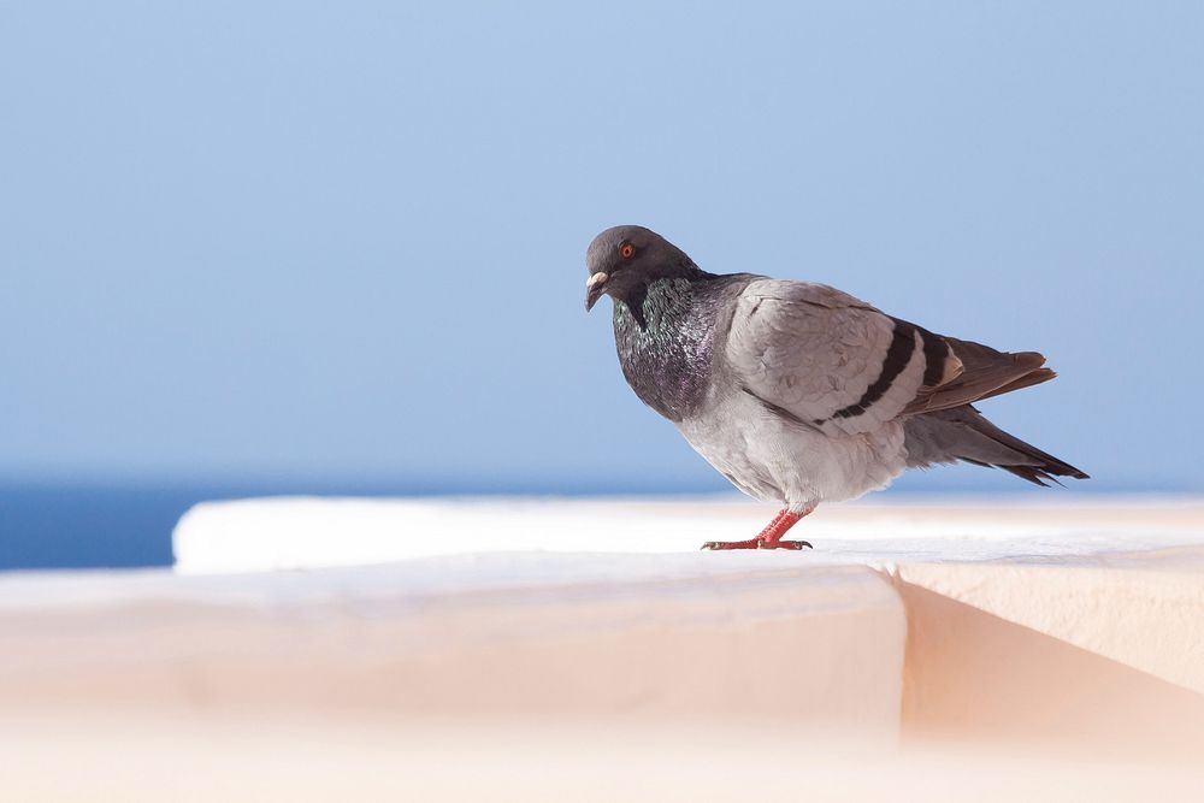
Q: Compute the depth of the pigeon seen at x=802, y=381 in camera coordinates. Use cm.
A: Roughly 118.7 centimetres.
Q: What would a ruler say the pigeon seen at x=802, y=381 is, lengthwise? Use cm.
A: About 31.0 centimetres, I think.
